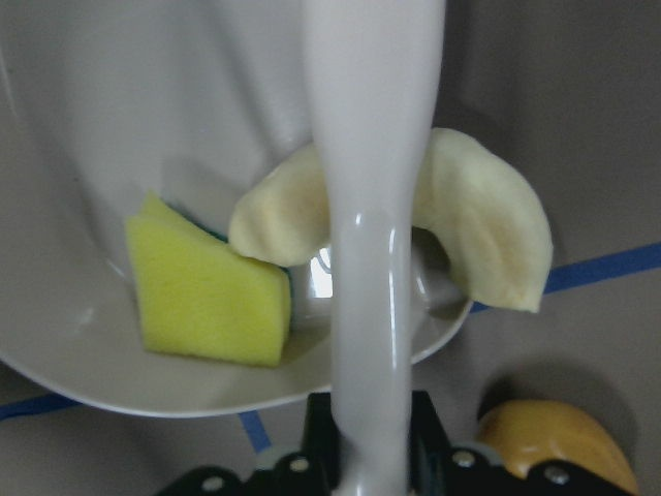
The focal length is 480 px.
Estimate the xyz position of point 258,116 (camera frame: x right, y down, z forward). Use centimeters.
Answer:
(-2.8, -5.1, 18.3)

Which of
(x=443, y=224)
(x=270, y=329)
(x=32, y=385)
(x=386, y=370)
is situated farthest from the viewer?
(x=32, y=385)

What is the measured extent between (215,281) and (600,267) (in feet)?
0.488

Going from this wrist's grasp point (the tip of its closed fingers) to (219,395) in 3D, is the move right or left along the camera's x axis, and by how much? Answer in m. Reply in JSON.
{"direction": "left", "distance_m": 0.054}

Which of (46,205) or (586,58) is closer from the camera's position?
(586,58)

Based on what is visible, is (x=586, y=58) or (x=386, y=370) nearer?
(x=386, y=370)

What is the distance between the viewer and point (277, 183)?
6.37 inches

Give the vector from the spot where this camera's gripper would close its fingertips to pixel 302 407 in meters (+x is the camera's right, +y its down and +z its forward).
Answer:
(-0.026, 0.017, 0.066)

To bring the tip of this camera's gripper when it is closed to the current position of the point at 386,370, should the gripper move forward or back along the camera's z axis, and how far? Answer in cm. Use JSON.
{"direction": "back", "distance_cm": 3.8}

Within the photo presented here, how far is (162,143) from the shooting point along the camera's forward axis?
0.193m

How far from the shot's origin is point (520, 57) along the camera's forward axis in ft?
0.548

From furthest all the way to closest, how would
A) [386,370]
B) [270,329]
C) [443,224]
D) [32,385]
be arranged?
1. [32,385]
2. [270,329]
3. [443,224]
4. [386,370]

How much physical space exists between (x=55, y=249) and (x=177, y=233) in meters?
0.061

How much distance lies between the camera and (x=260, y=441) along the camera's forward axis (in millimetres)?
236

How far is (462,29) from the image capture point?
16.7 cm

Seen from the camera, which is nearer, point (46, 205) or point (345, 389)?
point (345, 389)

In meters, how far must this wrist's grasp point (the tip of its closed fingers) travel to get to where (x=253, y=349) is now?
0.055

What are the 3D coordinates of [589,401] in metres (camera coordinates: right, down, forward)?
(0.110, 0.065, 0.204)

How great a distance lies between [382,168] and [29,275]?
0.507ft

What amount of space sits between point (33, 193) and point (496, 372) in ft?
0.682

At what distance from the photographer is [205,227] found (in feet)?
0.657

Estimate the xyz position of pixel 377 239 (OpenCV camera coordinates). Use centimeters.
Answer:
(1.1, -0.3, 11.6)

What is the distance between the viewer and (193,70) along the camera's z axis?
0.597ft

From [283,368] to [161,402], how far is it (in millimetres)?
46

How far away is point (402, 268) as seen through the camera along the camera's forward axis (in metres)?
0.118

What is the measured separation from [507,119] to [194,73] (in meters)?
0.118

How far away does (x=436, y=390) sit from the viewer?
213 millimetres
